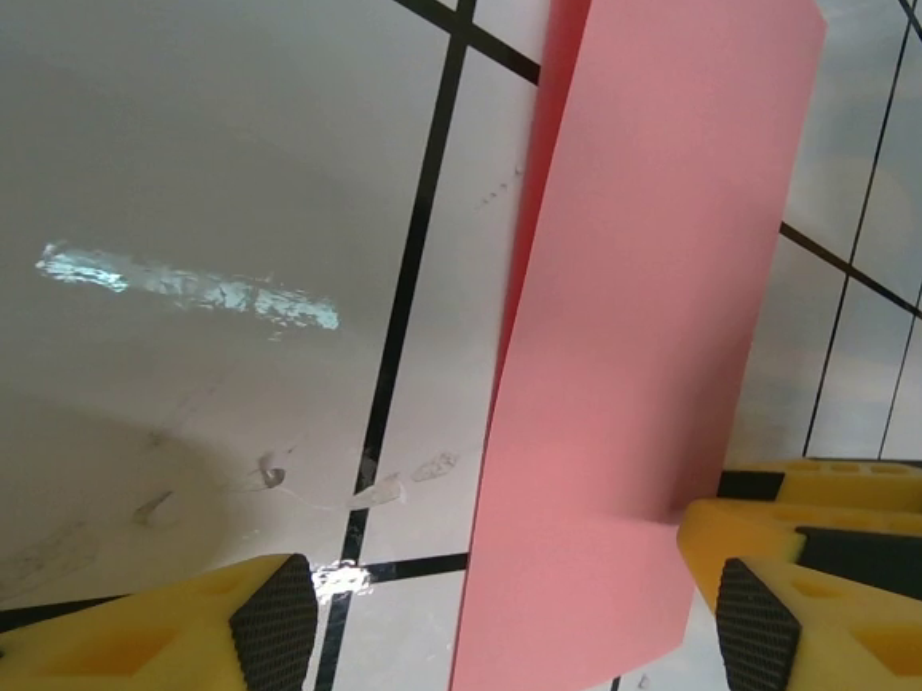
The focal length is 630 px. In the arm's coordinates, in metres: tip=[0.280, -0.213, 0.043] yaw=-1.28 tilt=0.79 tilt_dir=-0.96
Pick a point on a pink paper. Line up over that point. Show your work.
Pink paper: pixel (686, 107)
Going straight down, the gripper lands at: (388, 507)
Error right in the picture ≈ 0.088 m
Error up in the picture ≈ 0.079 m
Picture right, in the arm's axes = (cos(yaw), sin(yaw)) = (cos(-1.28), sin(-1.28)) = (0.287, -0.958)
Picture up, in the arm's axes = (-sin(yaw), cos(yaw)) = (0.958, 0.287)
Move = error right × picture right + error up × picture up = 0.088 × (0.287, -0.958) + 0.079 × (0.958, 0.287) = (0.101, -0.062) m
Goal = tip + move = (0.280, -0.213) + (0.101, -0.062) = (0.381, -0.275) m
Distance to move = √(0.101² + (-0.062)²) = 0.119 m
Lined up before the move (within 0.02 m)? 0.119 ≥ 0.02, so no
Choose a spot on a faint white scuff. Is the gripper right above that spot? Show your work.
Faint white scuff: pixel (66, 264)
Going straight down, the gripper lands at: (388, 507)
Error right in the picture ≈ -0.044 m
Error up in the picture ≈ 0.049 m
Picture right, in the arm's axes = (cos(yaw), sin(yaw)) = (cos(-1.28), sin(-1.28)) = (0.287, -0.958)
Picture up, in the arm's axes = (-sin(yaw), cos(yaw)) = (0.958, 0.287)
Move = error right × picture right + error up × picture up = -0.044 × (0.287, -0.958) + 0.049 × (0.958, 0.287) = (0.034, 0.056) m
Goal = tip + move = (0.280, -0.213) + (0.034, 0.056) = (0.314, -0.157) m
Distance to move = √(0.034² + 0.056²) = 0.066 m
Lined up (within 0.02 m)? 0.066 ≥ 0.02, so no
